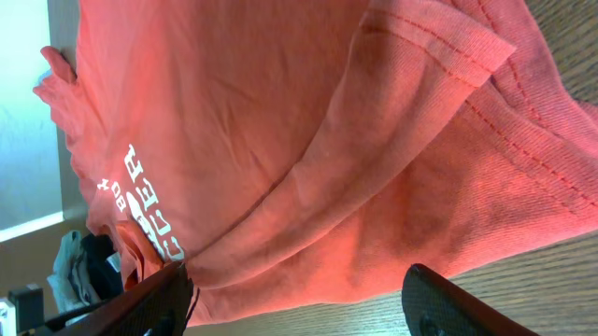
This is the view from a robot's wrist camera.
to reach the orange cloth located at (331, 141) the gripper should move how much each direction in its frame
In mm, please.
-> Right: 17 millimeters, up: 19 millimeters, forward: 73 millimeters
